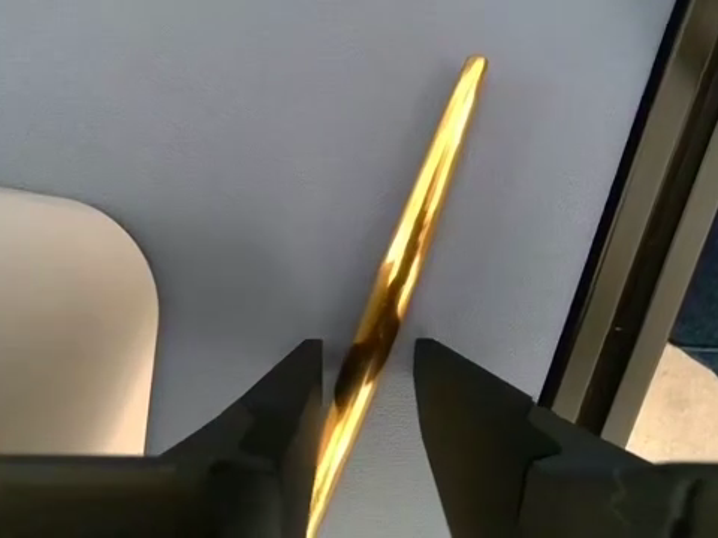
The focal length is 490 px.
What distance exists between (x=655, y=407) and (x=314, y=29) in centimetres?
10.5

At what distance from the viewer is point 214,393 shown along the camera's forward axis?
0.105 m

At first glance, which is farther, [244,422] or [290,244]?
[290,244]

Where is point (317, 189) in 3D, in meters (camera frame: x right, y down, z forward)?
(-0.009, -0.016, 0.098)

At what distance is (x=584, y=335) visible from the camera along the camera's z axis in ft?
0.341

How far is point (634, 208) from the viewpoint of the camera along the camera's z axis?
100 millimetres

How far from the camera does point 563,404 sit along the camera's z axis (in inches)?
4.19

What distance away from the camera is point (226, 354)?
4.09 inches

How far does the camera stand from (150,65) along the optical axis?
0.306ft

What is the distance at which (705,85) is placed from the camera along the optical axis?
96 millimetres

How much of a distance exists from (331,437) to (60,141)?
85mm

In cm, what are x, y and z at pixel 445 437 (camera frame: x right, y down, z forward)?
(1.5, 3.0, 8.7)

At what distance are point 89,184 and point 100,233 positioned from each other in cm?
1.1

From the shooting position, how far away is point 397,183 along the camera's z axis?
3.84 inches

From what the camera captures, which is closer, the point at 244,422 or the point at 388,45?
the point at 244,422

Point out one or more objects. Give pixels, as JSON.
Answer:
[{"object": "matte white tray", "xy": [5, 329]}]
